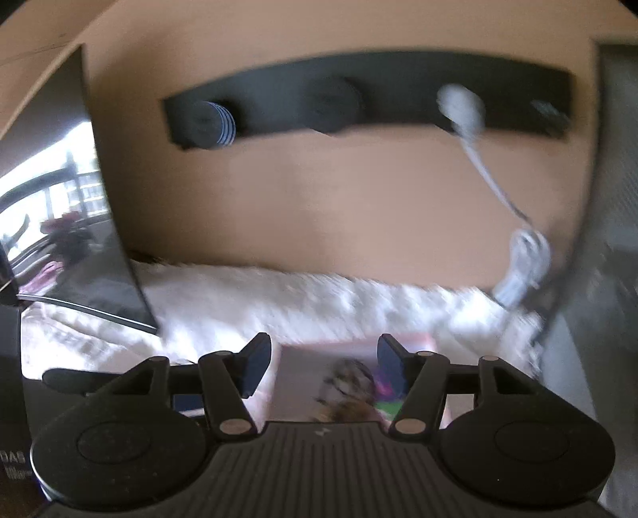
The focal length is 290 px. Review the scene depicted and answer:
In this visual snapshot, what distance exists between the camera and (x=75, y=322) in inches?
17.74

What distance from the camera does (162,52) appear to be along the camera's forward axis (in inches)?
10.37

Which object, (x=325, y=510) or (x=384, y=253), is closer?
(x=325, y=510)

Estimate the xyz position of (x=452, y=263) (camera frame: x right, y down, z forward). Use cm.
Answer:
(16.9, -0.7, 35.9)

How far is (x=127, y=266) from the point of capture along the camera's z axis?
314 mm

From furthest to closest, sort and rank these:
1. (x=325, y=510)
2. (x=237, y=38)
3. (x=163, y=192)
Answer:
(x=163, y=192), (x=237, y=38), (x=325, y=510)

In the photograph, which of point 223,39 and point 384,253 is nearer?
point 223,39

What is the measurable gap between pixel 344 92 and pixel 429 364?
10.00 inches

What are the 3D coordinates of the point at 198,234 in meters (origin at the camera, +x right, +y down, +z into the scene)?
(-0.192, -0.053, 0.429)

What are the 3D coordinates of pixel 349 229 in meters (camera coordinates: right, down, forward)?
(0.034, -0.049, 0.367)

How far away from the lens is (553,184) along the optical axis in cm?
25.6

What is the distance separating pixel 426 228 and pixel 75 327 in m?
0.662

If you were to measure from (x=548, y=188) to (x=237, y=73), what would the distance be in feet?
1.245

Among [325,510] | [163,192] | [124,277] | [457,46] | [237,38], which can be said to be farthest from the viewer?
[163,192]

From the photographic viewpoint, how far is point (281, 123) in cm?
29.3

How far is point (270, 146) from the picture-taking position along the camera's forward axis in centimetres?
32.2

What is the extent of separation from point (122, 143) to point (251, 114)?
0.815ft

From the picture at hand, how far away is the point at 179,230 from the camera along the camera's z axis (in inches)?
17.08

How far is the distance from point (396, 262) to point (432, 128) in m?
0.178

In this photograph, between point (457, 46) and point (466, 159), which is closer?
point (457, 46)

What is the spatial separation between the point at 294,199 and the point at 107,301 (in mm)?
335

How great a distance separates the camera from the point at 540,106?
0.657 feet

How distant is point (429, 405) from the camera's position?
2.43 inches
